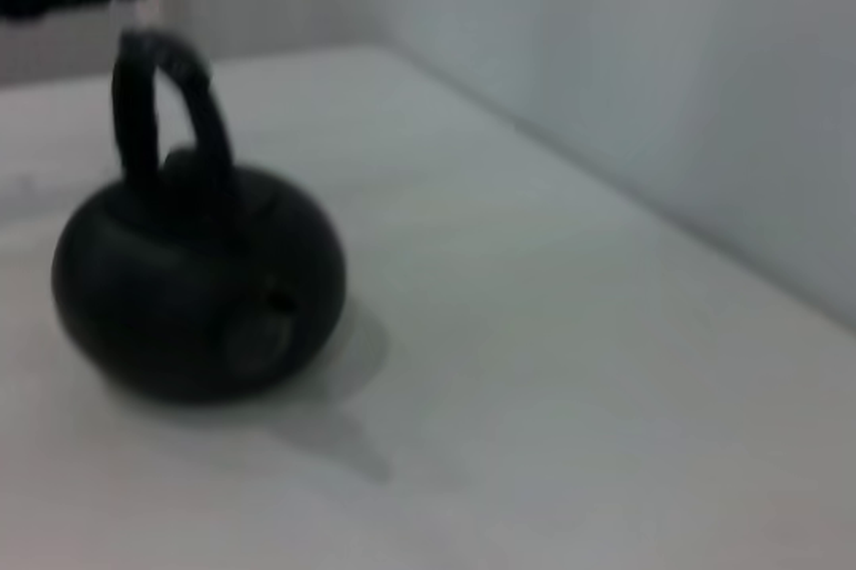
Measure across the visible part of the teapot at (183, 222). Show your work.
Real span ≈ 11.5 cm
Opposite edges: (93, 195), (345, 272)
Span in the image = sqrt((345 - 93)^2 + (272 - 195)^2) = 264 px
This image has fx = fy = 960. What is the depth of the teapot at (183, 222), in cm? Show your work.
Depth = focal length * real span / span in the image = 960 * 11.5 / 264 = 41.8 cm
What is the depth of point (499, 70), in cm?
73.6
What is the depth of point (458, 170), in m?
0.653
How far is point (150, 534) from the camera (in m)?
0.370
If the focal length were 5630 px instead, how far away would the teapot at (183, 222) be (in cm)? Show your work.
Depth = focal length * real span / span in the image = 5630 * 11.5 / 264 = 245.2 cm
